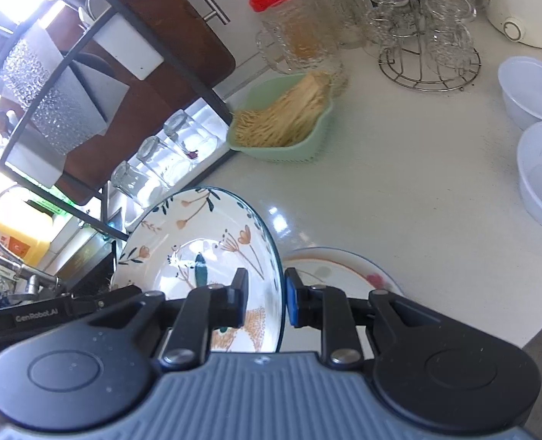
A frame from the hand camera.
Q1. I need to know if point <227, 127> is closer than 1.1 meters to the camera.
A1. yes

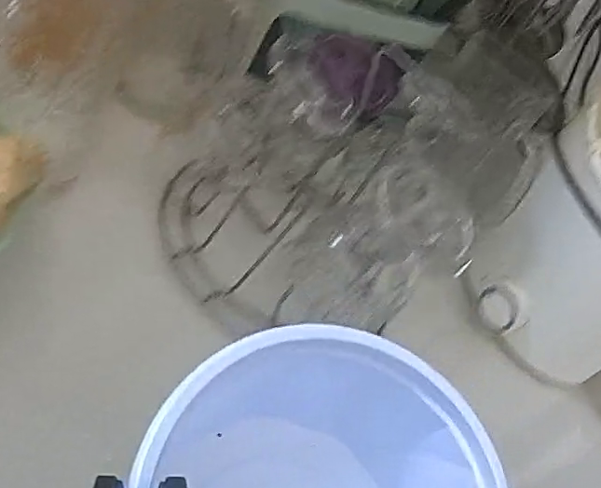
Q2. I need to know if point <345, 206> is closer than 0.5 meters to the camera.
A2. yes

